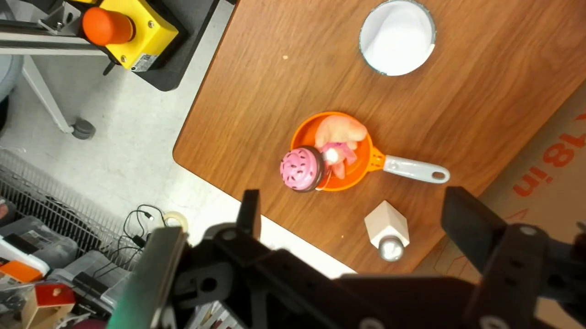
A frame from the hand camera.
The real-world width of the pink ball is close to 4.4 centimeters.
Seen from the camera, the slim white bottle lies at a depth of 35.0 centimeters.
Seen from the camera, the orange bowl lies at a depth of 37.3 centimeters.
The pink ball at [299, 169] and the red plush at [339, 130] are 5.6 centimeters apart.
